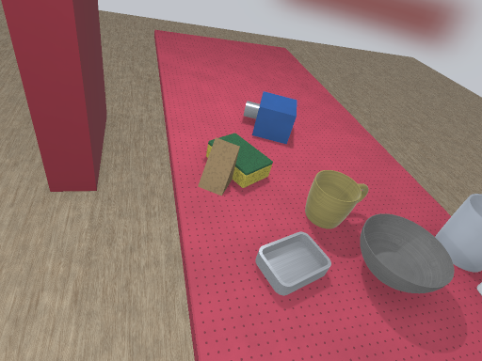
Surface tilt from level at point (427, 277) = 52°
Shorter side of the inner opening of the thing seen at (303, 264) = 0.056 metres
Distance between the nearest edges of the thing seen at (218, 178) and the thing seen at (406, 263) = 0.211 metres
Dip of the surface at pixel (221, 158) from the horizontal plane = 56°
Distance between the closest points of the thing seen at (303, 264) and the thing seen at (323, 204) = 0.044 metres
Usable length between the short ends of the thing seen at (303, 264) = 0.078 metres
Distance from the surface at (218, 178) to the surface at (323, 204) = 0.166 metres
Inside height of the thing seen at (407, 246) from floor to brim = 0.046 metres
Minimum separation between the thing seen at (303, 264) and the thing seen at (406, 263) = 0.045 metres
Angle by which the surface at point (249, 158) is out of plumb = 90°
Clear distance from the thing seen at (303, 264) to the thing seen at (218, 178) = 0.120 metres
